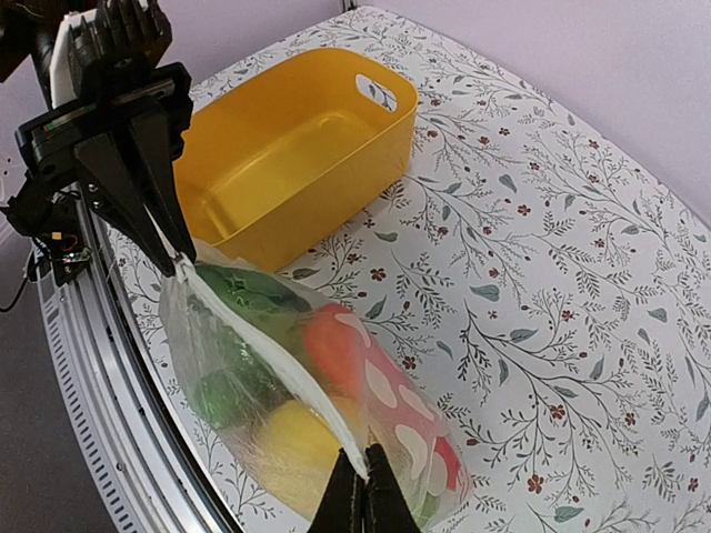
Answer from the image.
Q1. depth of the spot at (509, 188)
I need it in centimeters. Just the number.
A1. 45.4

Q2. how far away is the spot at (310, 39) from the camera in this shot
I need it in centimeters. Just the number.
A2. 68.5

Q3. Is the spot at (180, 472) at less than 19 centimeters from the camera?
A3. No

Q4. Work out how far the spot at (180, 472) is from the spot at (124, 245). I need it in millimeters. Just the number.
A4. 329

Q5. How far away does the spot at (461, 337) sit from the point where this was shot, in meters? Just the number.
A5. 0.375

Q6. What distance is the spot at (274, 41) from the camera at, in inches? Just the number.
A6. 29.2

